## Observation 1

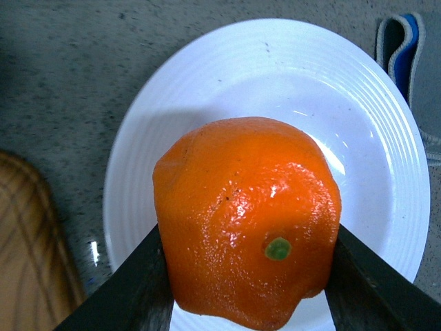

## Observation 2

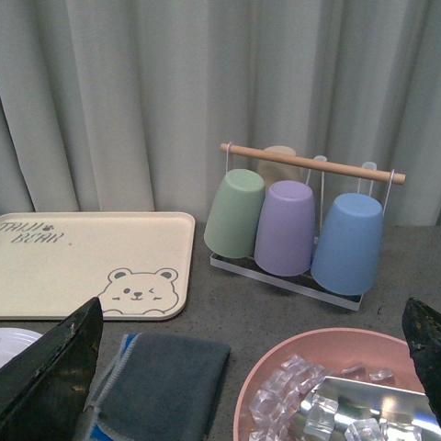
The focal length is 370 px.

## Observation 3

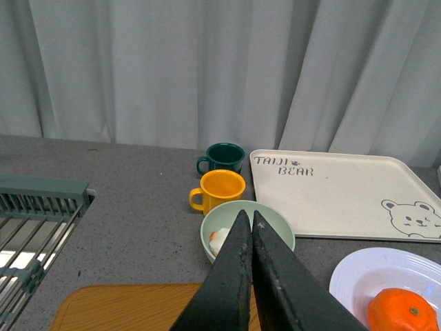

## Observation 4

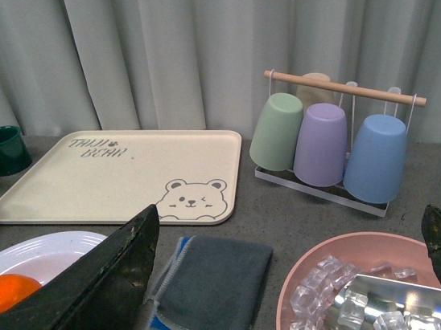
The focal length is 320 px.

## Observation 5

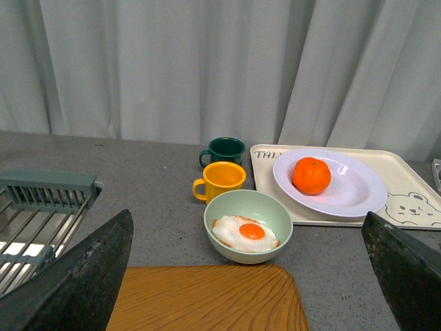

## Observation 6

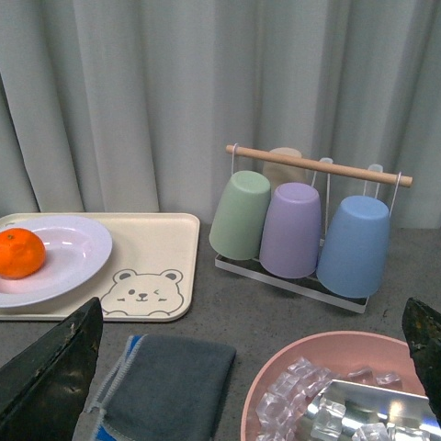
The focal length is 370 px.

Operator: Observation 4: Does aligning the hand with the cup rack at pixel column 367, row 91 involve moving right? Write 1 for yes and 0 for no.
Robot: 1
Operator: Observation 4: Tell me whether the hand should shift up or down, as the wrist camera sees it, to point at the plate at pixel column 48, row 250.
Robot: Down
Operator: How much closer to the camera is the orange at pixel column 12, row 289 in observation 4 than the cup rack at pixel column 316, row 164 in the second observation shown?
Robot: 161 millimetres
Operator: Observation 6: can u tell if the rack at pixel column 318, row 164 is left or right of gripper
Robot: Right
